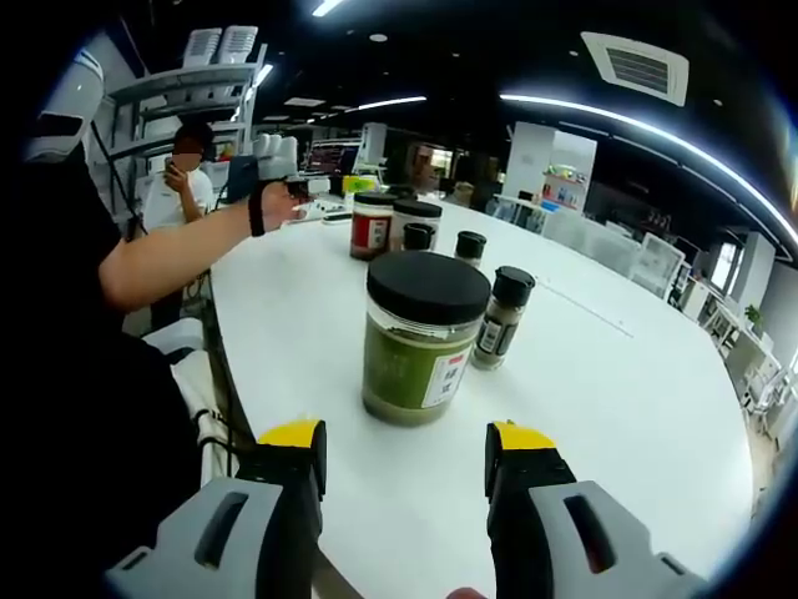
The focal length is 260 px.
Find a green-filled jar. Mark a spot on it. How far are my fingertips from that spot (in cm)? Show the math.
Where the fingertips would meet: at (426, 408), depth ≈ 12.8 cm
Green-filled jar: at (428, 335), depth ≈ 15.1 cm
Ahead = object depth - fingertip depth = 15.1 - 12.8 = 2.3 cm
Right of the fingertips ≈ 0.2 cm
Down from the fingertips ≈ -3.6 cm
Total distance = √(ahead² + right² + down²) = √(2.3² + 0.2² + (-3.6)²) = 4.3 cm
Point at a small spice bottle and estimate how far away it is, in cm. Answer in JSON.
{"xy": [499, 320], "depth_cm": 24.0}
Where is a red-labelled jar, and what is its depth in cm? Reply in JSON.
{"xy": [370, 227], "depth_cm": 45.4}
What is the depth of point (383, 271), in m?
0.167
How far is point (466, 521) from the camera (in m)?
0.132
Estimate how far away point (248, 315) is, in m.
0.296
